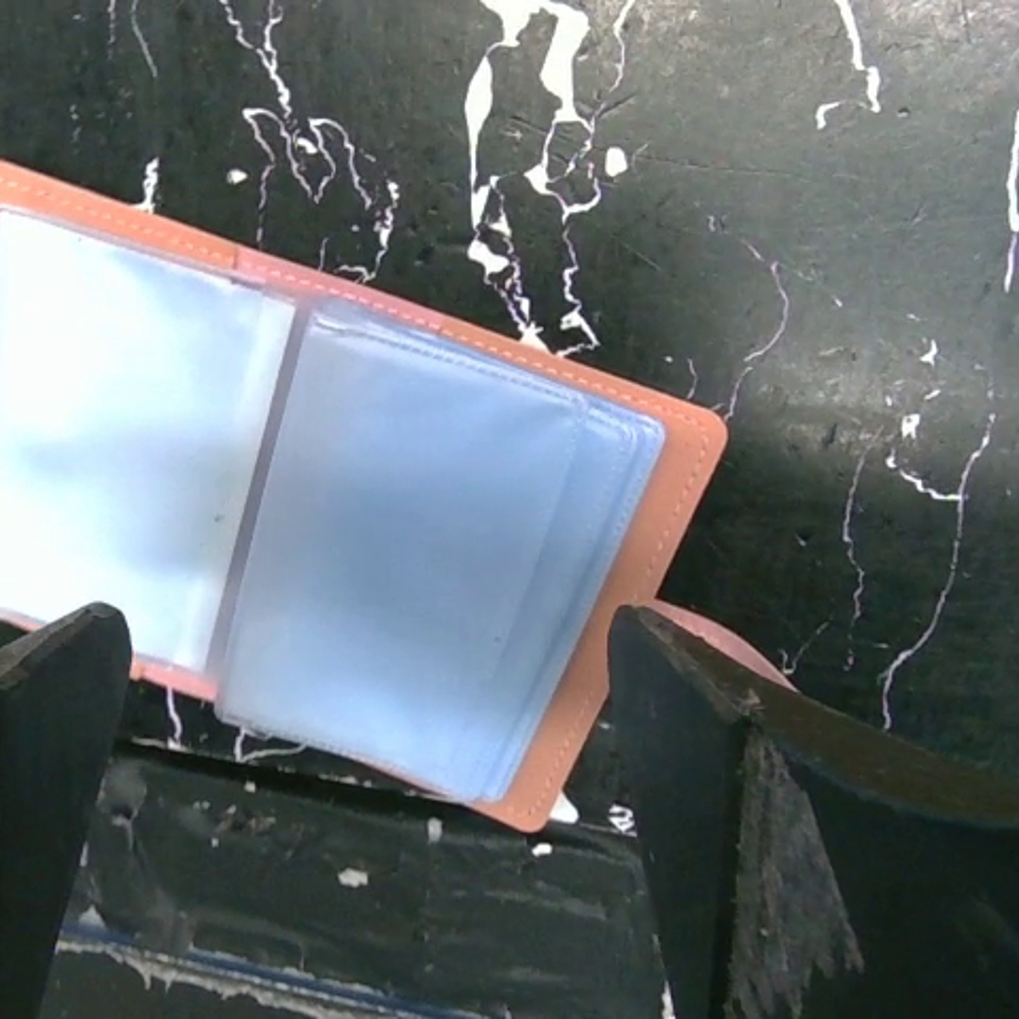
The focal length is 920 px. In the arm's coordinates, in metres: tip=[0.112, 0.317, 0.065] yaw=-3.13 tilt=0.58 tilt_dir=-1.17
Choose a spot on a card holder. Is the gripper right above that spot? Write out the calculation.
Card holder: at (315, 521)
Going straight down, the gripper lands at: (416, 540)
Gap right in the picture ≈ -0.022 m
Gap up in the picture ≈ 0.001 m
Picture right, in the arm's axes = (cos(yaw), sin(yaw)) = (cos(-3.13), sin(-3.13)) = (-1.000, -0.012)
Picture up, in the arm's axes = (-sin(yaw), cos(yaw)) = (0.012, -1.000)
Move = gap right · picture right + gap up · picture up = -0.022 · (-1.000, -0.012) + 0.001 · (0.012, -1.000) = (0.022, -0.001) m
Target = tip + move = (0.112, 0.317) + (0.022, -0.001) = (0.134, 0.316) m
Length of the move = √(0.022² + (-0.001)²) = 0.022 m
Lined up (within 0.02 m)? 0.022 ≥ 0.02, so no
